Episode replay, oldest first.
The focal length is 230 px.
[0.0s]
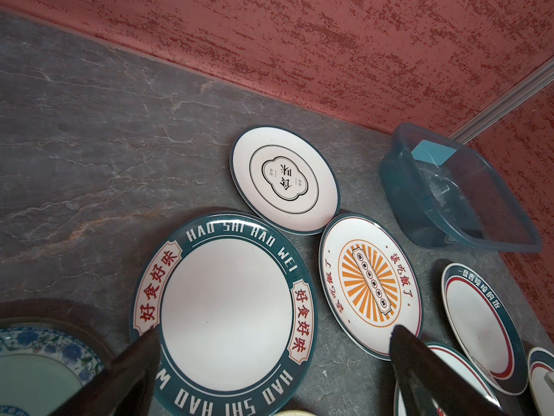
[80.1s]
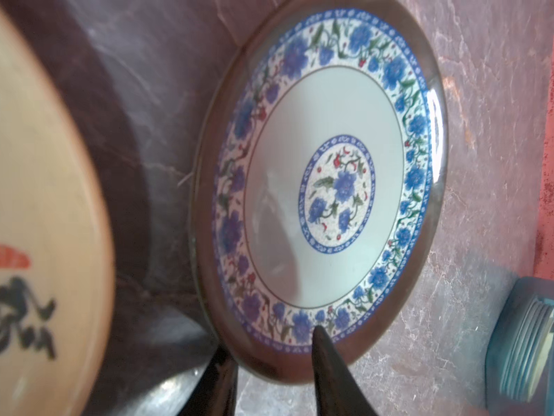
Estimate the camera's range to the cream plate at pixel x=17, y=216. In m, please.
0.049
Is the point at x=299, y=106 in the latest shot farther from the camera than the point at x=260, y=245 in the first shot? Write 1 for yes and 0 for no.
0
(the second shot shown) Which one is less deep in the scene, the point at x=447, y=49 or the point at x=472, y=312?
point at x=447, y=49
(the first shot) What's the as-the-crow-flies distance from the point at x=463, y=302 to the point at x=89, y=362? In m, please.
0.526
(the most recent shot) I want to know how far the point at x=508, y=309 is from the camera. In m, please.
0.430
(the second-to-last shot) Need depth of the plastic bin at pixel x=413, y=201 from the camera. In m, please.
0.401
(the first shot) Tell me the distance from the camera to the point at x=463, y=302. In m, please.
0.413
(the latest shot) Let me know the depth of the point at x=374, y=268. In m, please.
0.135
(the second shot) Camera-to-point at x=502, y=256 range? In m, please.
0.356
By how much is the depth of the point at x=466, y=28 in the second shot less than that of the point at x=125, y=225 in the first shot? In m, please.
0.069
